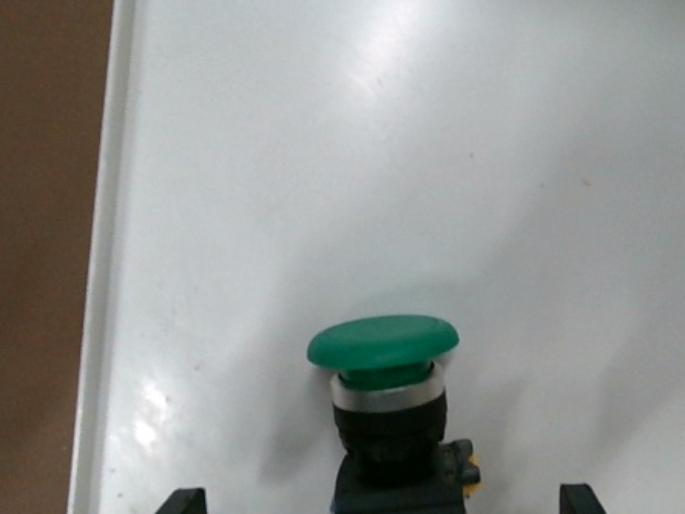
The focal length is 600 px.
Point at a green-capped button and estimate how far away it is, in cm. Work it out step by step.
Pixel: (377, 354)
Endpoints: (311, 362), (456, 341)
Size in the image = sqrt((456 - 311)**2 + (362 - 341)**2) = 147 px
Real size ~ 3.8 cm
Distance from the camera = focal length * real size / size in the image = 600 * 3.8 / 147 = 15.5 cm
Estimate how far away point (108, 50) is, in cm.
24.3
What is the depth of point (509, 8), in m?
0.18
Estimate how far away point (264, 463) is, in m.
0.19
